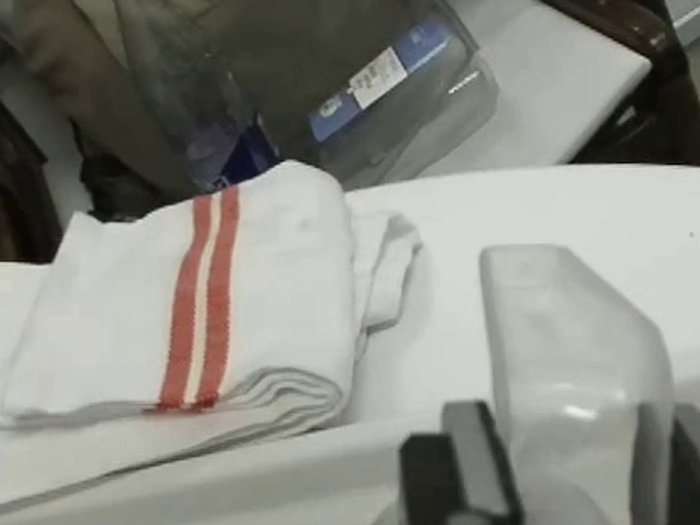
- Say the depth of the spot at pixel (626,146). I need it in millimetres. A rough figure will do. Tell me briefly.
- Around 872mm.
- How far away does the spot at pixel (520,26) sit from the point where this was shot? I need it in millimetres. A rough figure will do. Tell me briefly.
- Maybe 929mm.
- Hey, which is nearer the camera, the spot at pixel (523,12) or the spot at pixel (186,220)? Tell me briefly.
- The spot at pixel (186,220) is nearer the lens.
